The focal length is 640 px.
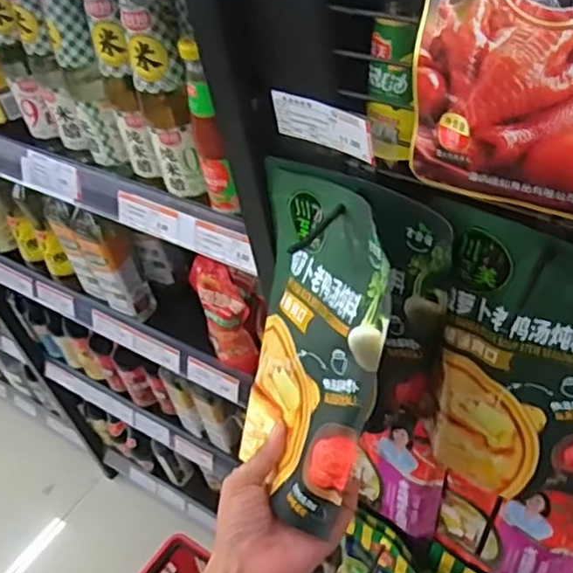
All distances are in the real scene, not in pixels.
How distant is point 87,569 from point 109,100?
4.627ft

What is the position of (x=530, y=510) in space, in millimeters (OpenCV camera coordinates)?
(245, 224, 625)

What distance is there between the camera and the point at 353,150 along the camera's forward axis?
18.44 inches

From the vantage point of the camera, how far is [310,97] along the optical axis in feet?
1.495

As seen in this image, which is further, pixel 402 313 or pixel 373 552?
pixel 373 552

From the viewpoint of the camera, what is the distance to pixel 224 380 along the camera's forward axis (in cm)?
93.0

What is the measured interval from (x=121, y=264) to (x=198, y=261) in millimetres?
170

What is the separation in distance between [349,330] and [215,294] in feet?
1.271

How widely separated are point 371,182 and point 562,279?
158 millimetres

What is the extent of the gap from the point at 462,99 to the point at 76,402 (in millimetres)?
1409

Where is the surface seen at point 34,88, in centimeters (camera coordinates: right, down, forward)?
(-28.7, -22.8, 75.3)

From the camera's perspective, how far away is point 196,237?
68.0 centimetres

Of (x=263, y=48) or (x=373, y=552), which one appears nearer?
(x=263, y=48)

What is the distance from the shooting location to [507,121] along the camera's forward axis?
1.000ft

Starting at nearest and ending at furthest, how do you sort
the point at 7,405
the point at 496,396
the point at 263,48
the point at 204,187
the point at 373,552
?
the point at 263,48
the point at 496,396
the point at 204,187
the point at 373,552
the point at 7,405

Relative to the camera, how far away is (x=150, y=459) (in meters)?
1.507

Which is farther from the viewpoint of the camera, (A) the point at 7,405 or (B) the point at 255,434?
(A) the point at 7,405

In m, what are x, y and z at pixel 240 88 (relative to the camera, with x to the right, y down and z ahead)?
(-0.035, -0.151, 0.486)

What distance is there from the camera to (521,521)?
0.652 meters

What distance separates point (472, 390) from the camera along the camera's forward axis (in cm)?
51.1

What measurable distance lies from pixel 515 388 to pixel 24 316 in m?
1.101

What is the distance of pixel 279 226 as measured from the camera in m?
0.554

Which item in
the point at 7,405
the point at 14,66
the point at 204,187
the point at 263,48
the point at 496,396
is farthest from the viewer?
the point at 7,405
